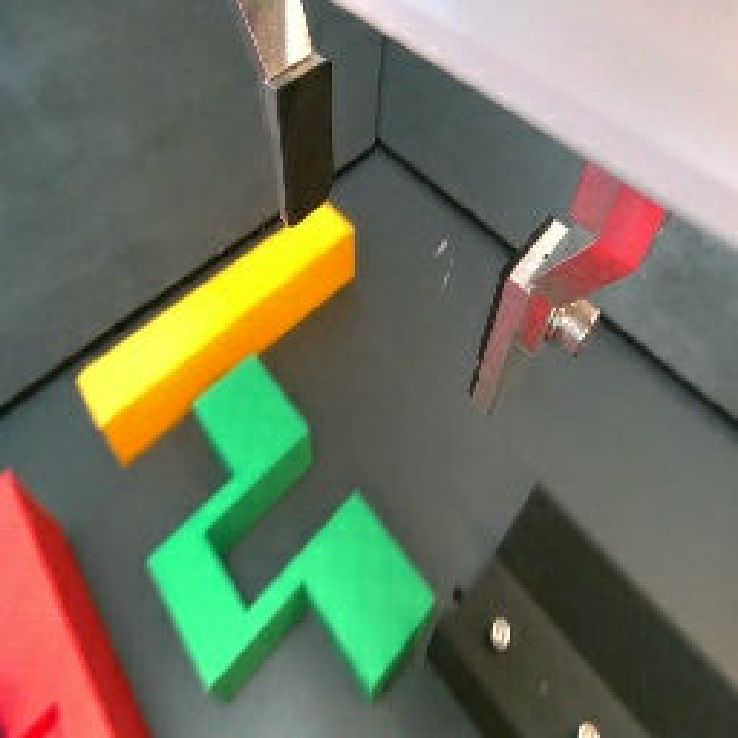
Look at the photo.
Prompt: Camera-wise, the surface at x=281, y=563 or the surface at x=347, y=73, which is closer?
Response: The surface at x=281, y=563.

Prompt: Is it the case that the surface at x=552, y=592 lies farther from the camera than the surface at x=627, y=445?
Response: No.

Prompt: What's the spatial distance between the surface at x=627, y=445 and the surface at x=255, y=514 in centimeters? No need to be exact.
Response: 24cm.

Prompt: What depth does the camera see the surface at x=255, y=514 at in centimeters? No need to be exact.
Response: 27cm.

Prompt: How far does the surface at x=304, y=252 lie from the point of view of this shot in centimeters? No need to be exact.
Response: 33cm.

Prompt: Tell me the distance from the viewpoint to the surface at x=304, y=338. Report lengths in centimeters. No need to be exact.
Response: 34cm.

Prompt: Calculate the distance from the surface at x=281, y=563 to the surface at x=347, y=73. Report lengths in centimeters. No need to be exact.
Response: 33cm.

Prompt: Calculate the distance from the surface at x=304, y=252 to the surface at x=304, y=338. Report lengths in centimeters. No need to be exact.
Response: 5cm.

